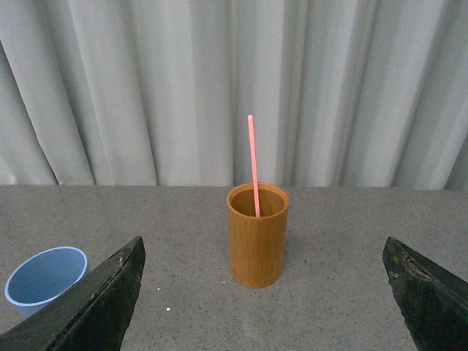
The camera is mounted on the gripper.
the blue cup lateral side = left
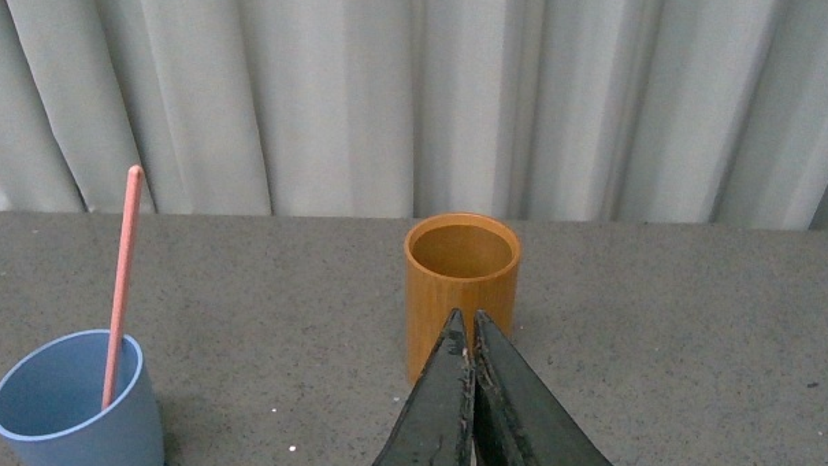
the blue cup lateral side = left
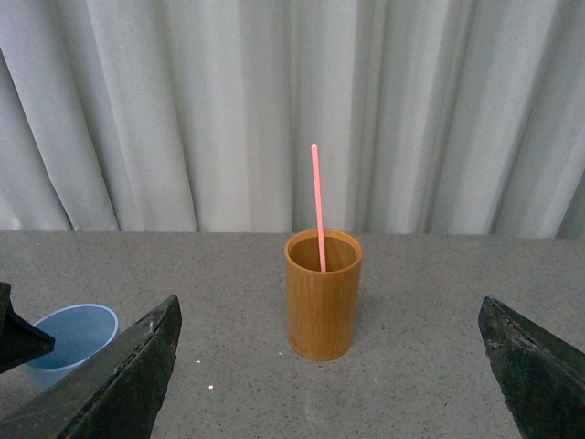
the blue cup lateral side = left
